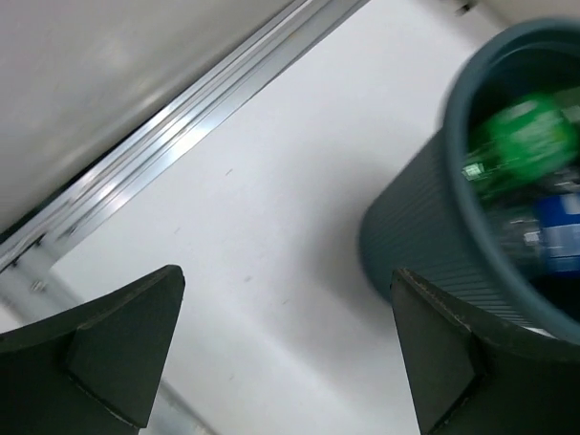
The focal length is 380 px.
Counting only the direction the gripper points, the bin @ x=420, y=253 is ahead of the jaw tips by 9 centimeters.
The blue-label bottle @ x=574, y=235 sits 22 centimeters from the gripper's fingertips.
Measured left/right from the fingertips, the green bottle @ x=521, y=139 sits 17 centimeters to the right.
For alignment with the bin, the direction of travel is right.
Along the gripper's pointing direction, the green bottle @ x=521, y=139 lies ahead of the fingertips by 15 centimeters.
